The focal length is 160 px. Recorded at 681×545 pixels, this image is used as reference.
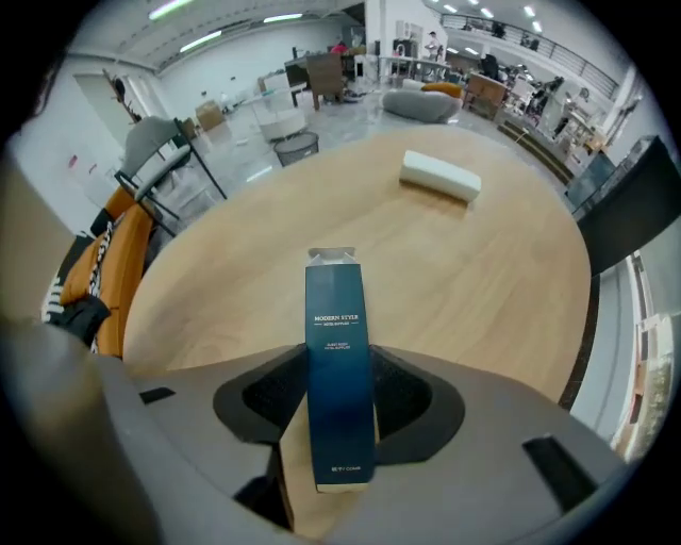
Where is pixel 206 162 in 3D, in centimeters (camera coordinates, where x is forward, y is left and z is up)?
(141.4, 164.9, 131.4)

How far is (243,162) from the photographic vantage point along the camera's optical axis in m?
1.191

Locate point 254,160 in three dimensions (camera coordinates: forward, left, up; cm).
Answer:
(116.9, 76.5, 96.8)

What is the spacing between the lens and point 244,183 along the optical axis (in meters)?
1.009

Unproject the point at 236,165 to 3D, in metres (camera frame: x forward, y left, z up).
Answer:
(1.185, 0.965, 0.959)

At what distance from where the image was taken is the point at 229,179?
1082 mm

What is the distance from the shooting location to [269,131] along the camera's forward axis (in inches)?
45.54

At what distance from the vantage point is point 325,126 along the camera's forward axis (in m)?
1.365

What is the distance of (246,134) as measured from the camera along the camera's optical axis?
63.94 inches

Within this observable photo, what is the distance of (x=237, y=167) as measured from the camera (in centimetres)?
115.6

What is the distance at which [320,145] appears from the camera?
1.147 meters

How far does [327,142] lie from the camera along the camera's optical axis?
1.167 metres
